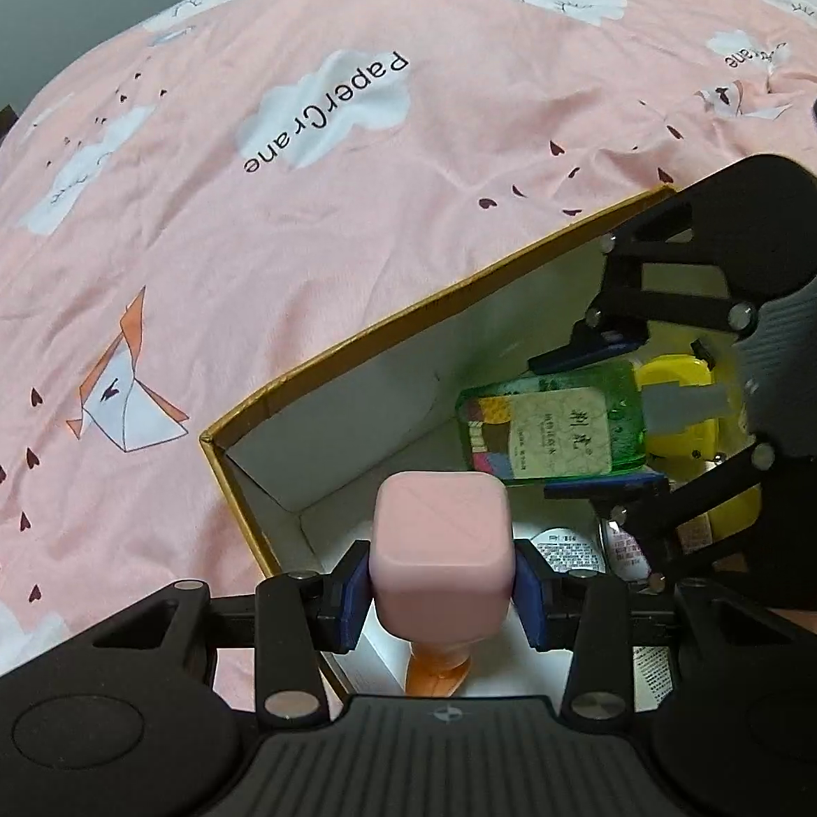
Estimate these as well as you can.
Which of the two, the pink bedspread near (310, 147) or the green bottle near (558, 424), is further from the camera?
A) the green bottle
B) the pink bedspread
B
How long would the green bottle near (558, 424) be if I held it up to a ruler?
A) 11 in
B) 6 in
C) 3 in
C
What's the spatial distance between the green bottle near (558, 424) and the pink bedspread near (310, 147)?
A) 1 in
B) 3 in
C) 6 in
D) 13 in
D
